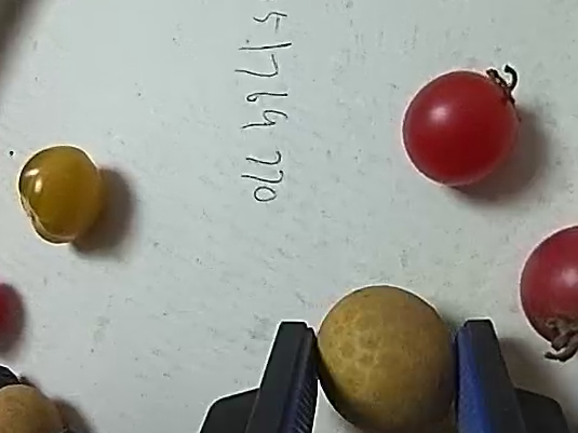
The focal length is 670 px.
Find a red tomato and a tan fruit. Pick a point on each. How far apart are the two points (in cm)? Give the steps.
Red tomato: pixel (460, 124), depth ≈ 12.2 cm
Tan fruit: pixel (382, 338), depth ≈ 11.2 cm
Offset in the image plane ≈ 4.0 cm
Depth offset = 12.2 - 11.2 = 1.0 cm
Total distance = √(offset in the image plane² + depth offset²) = √(4.0² + 1.0²) = 4.1 cm
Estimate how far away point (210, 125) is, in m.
0.157
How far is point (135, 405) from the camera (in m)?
0.147
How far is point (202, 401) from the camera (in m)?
0.142
